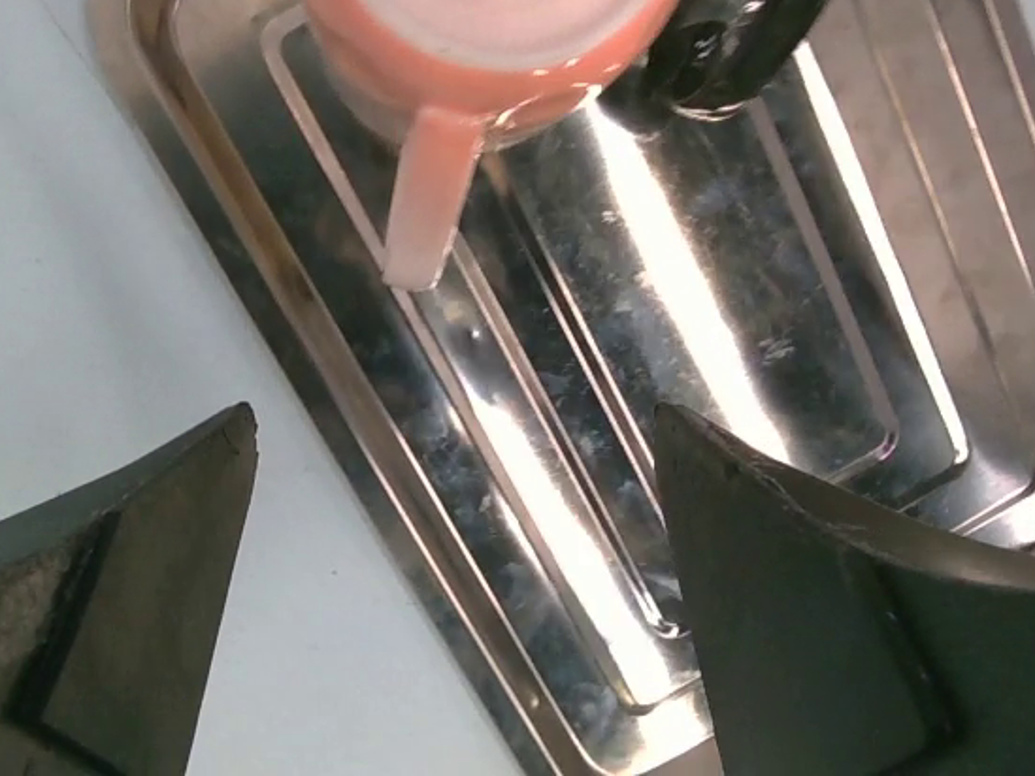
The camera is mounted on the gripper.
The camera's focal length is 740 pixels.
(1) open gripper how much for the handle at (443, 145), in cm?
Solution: Roughly 1.6 centimetres.
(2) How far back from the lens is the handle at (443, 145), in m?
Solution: It's roughly 0.157 metres from the lens.
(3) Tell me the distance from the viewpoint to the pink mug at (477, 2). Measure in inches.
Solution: 5.4 inches, roughly.
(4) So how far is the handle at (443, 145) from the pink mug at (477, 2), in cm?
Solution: That's roughly 3.0 centimetres.
